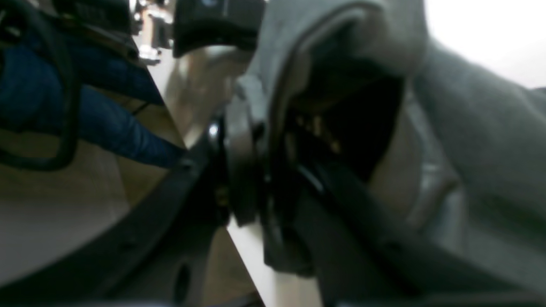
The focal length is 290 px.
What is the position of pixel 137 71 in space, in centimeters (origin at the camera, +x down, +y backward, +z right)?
(-28.9, -100.6, -47.6)

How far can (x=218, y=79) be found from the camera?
0.949 ft

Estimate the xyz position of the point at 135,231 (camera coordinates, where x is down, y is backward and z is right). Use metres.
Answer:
(0.016, -0.061, -0.029)

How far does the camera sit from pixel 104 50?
3.031ft

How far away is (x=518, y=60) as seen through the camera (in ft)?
0.513

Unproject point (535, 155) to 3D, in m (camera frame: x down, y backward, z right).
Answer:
(0.001, -0.139, 0.121)

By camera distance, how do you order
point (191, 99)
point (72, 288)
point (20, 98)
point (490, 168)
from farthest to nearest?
point (20, 98) > point (191, 99) > point (490, 168) > point (72, 288)

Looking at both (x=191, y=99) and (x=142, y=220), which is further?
(x=191, y=99)

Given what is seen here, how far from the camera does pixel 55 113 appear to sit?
761 mm

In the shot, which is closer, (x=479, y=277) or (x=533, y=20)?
(x=479, y=277)

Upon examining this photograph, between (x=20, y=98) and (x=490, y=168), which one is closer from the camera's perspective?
(x=490, y=168)

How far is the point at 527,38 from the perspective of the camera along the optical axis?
0.155 metres

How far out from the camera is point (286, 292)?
0.216 metres

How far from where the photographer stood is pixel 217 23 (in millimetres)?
197

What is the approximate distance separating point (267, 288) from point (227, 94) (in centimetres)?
17.3

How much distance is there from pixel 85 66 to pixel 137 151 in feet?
1.029

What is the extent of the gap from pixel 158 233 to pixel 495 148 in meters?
0.158

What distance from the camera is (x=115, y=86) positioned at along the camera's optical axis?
99.8cm

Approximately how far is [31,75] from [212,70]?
2.228 feet

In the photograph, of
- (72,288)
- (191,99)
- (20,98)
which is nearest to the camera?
(72,288)

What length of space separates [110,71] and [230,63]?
85.6 centimetres

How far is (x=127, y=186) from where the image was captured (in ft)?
5.751

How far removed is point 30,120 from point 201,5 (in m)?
0.801
